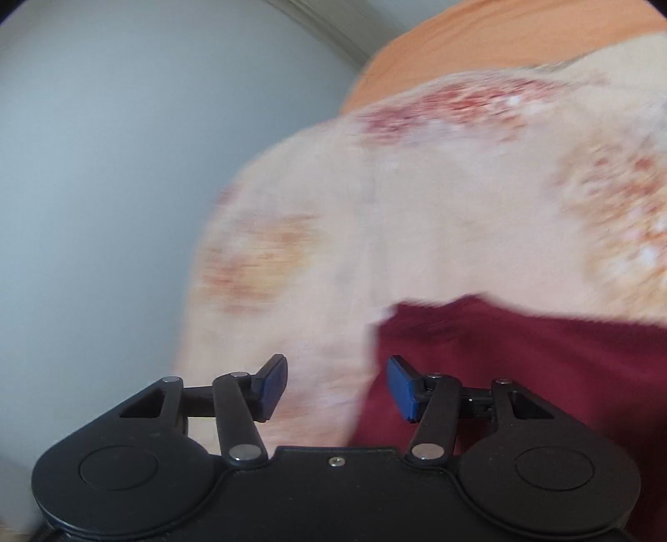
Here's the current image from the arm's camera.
the bedspread near [417, 208] camera distance ... 9.0 inches.
the pale wall near [104, 187] camera distance ... 42.0 inches.
pixel [299, 86] camera distance ... 66.6 inches.
pixel [156, 525] camera distance ... 1.3 inches.
pixel [336, 21] camera distance ... 63.2 inches.
pixel [314, 490] camera distance ... 1.8 inches.
